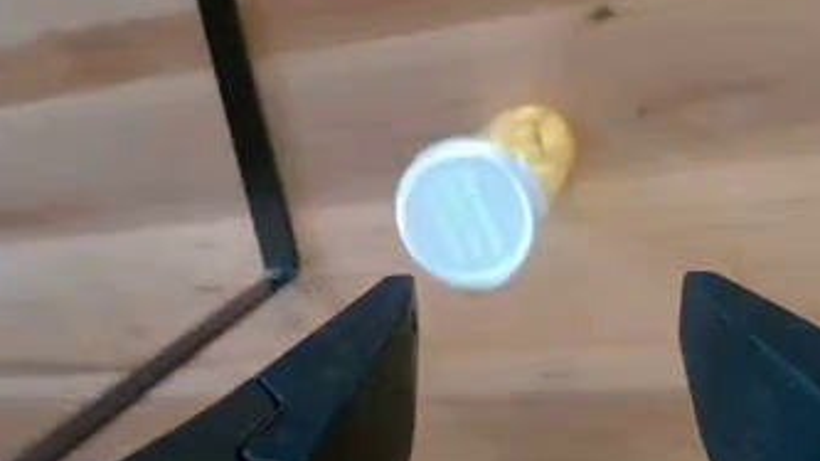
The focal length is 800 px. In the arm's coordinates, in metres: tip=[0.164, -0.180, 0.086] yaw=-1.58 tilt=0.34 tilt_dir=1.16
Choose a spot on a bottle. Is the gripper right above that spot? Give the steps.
Bottle: at (471, 213)
Going straight down, the gripper lands at: (651, 158)
Error right in the image ≈ -0.026 m
Error up in the image ≈ 0.001 m
Image right, in the arm's axes = (cos(yaw), sin(yaw)) = (cos(-1.58), sin(-1.58)) = (-0.009, -1.000)
Image up, in the arm's axes = (-sin(yaw), cos(yaw)) = (1.000, -0.009)
Move = error right · image right + error up · image up = -0.026 · (-0.009, -1.000) + 0.001 · (1.000, -0.009) = (0.001, 0.026) m
Goal = tip + move = (0.164, -0.180) + (0.001, 0.026) = (0.165, -0.154) m
Distance to move = √(0.001² + 0.026²) = 0.026 m
Lined up (within 0.02 m)? 0.026 ≥ 0.02, so no
